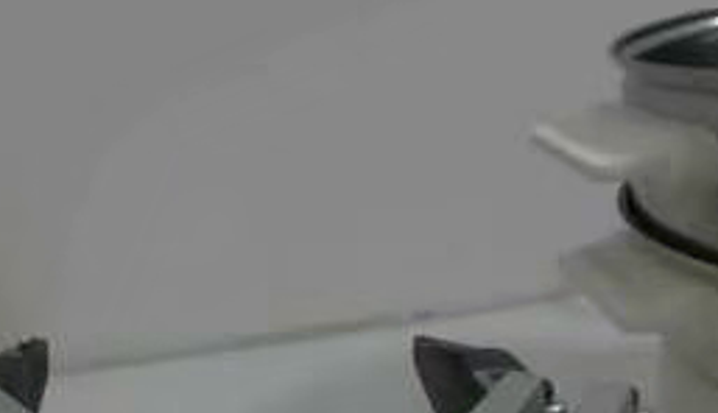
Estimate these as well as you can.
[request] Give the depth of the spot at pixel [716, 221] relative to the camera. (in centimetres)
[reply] 36.7
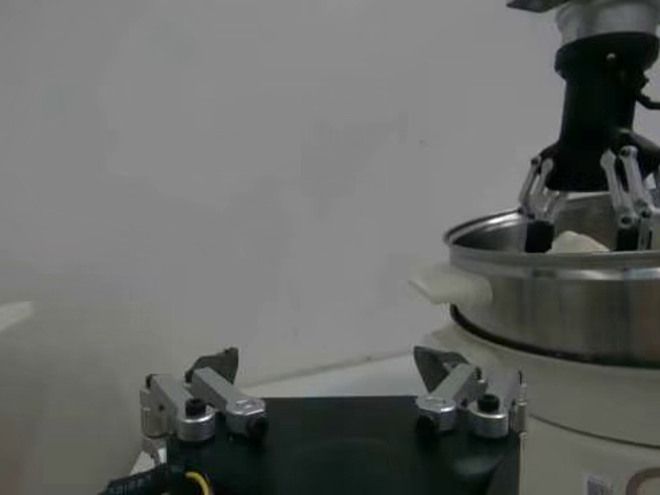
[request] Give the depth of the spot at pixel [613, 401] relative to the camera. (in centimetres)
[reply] 29.5
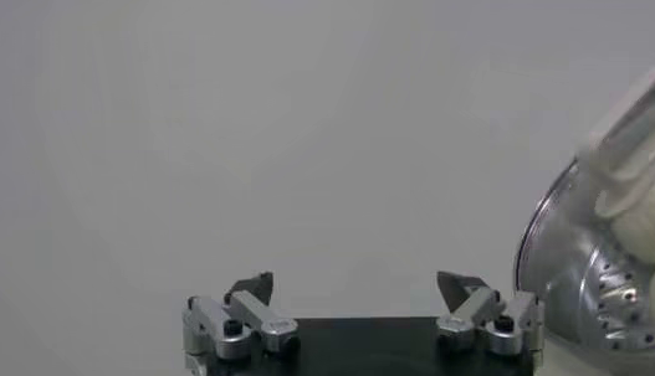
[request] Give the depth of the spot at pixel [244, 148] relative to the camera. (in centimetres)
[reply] 58.8
